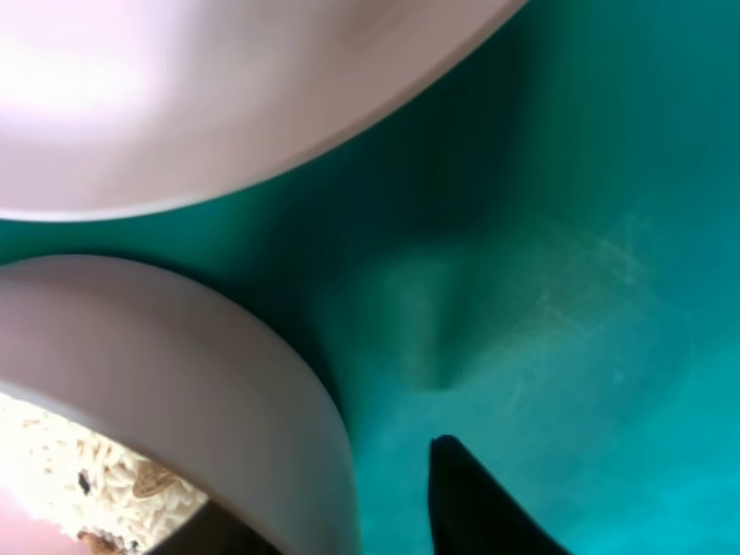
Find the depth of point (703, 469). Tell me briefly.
Point (703, 469) is at a depth of 110 millimeters.

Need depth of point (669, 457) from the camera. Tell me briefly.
The camera is separated from point (669, 457) by 109 millimeters.

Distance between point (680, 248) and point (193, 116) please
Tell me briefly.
The distance of point (680, 248) from point (193, 116) is about 82 millimeters.

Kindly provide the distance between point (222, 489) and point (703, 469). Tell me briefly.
The distance separating point (222, 489) and point (703, 469) is roughly 105 millimeters.

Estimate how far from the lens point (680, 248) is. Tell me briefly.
Point (680, 248) is at a depth of 85 millimeters.

